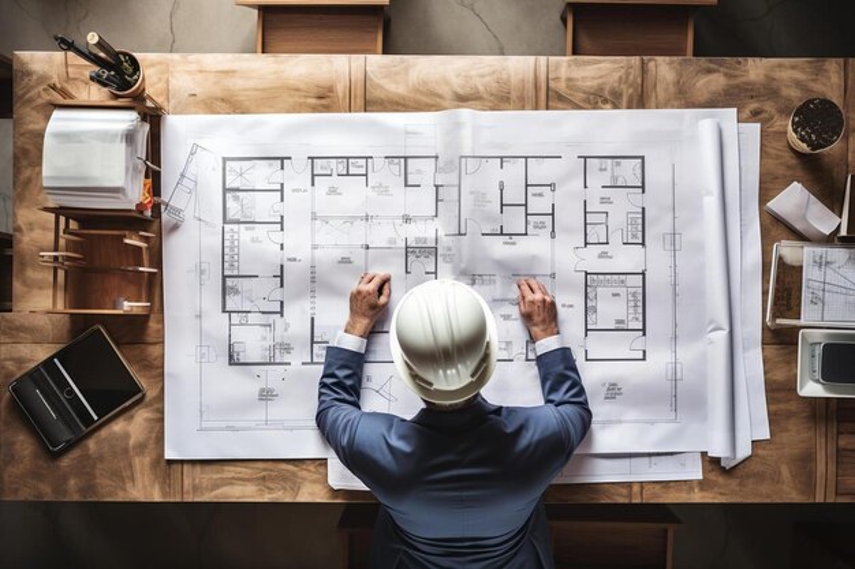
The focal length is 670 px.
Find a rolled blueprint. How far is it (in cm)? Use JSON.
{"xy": [717, 296], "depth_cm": 174.0}
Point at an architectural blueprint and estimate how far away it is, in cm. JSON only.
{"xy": [441, 224], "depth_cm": 176.6}
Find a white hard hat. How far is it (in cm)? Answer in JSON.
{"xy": [444, 341], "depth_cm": 142.9}
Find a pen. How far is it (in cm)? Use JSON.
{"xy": [82, 52], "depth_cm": 155.3}
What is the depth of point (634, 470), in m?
1.746
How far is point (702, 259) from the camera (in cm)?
176.3
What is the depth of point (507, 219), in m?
1.771
